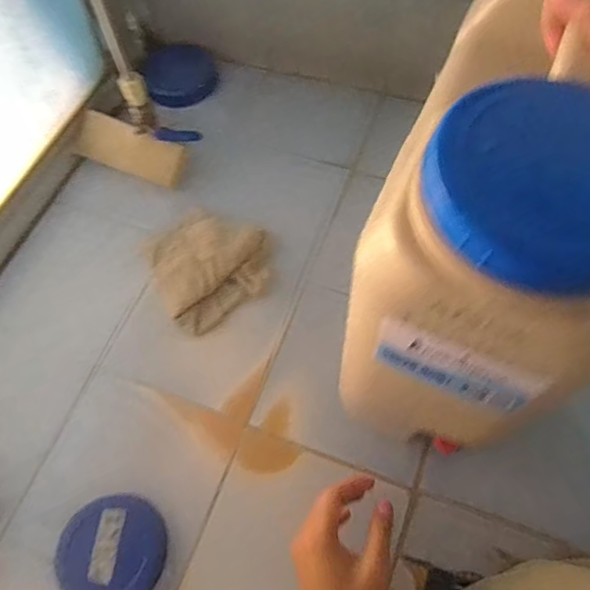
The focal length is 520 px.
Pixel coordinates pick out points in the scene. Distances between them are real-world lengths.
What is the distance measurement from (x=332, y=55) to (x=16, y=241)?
55.3cm

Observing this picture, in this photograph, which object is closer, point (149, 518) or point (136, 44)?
point (149, 518)

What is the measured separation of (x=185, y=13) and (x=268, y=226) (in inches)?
15.47

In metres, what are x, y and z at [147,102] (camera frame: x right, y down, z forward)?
(-0.211, -0.277, 0.734)

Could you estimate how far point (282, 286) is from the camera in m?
0.69

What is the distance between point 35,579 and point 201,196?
493mm

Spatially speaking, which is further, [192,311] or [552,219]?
[192,311]

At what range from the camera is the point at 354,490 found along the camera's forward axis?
1.559 ft

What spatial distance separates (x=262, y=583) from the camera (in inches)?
21.49

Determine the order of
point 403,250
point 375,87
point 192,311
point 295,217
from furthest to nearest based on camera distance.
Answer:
point 375,87, point 295,217, point 192,311, point 403,250

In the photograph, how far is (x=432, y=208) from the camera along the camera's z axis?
0.26 metres

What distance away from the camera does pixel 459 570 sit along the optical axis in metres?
0.55

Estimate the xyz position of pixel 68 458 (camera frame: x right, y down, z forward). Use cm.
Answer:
(-25.7, 18.3, 60.4)

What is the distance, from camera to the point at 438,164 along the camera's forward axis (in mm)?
254

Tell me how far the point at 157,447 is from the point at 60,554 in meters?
0.14

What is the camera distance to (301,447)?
0.60m

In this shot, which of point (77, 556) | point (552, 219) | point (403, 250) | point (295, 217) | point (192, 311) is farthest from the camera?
point (295, 217)

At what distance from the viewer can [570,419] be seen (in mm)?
594

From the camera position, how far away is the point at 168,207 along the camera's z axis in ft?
2.40

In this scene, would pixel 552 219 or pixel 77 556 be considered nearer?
pixel 552 219

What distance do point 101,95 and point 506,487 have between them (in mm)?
780

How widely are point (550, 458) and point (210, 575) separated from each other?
0.39 meters

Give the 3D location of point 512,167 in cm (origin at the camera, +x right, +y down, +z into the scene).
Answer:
(10.5, -6.2, 24.7)
